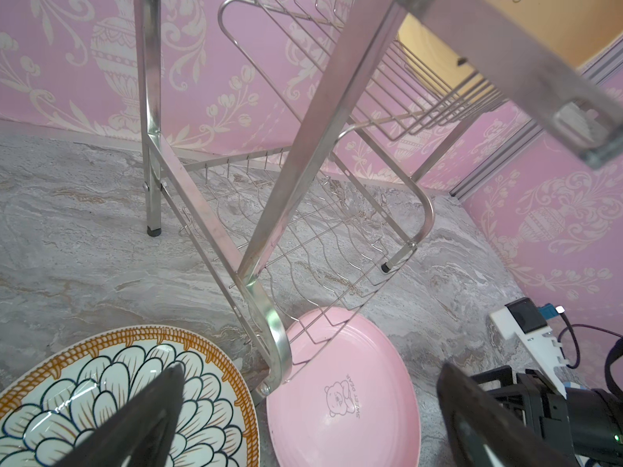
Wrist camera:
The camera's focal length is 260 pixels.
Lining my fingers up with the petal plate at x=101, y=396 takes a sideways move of 7 inches to the left.
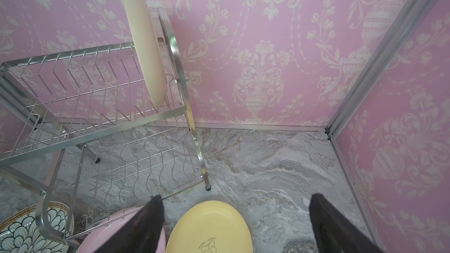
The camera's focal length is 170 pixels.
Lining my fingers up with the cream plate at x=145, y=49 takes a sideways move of 5 inches to the left.
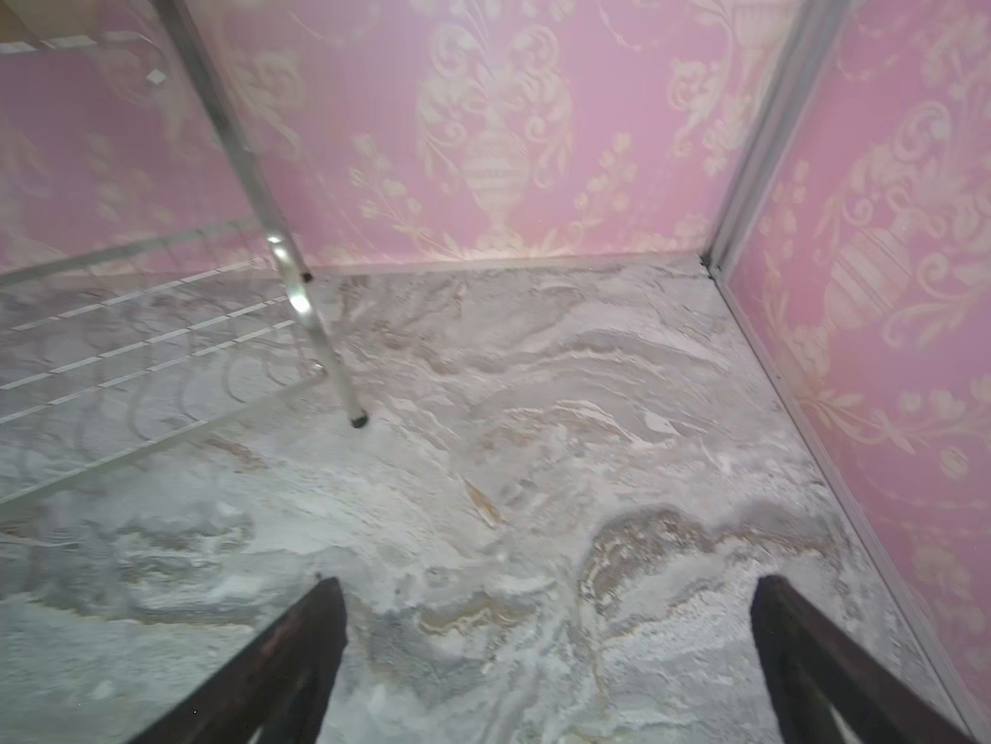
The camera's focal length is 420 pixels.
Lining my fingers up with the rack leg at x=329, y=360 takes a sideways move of 7 inches to the left.
